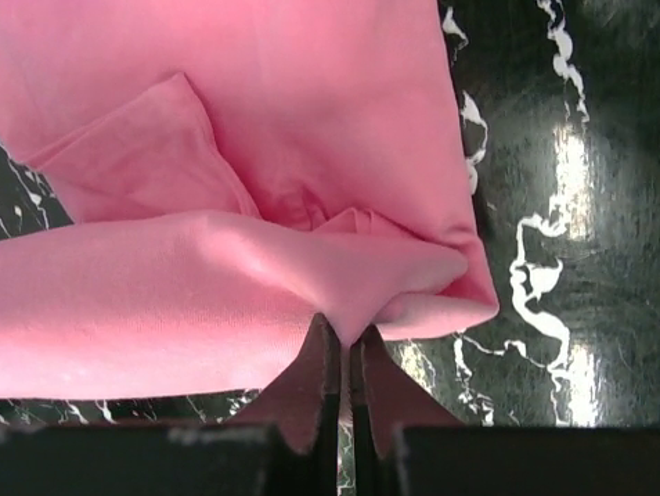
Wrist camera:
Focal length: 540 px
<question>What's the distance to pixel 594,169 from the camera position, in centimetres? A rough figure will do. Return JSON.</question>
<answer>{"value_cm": 21}</answer>
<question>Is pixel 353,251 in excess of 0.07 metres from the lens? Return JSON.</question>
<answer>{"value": true}</answer>
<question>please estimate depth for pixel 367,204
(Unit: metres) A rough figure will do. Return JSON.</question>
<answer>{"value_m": 0.23}</answer>
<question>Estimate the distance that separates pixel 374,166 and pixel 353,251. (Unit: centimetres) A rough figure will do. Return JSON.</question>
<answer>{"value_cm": 8}</answer>
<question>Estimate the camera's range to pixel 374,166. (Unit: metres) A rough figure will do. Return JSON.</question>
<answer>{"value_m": 0.22}</answer>
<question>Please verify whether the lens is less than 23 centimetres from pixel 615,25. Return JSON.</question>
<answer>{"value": true}</answer>
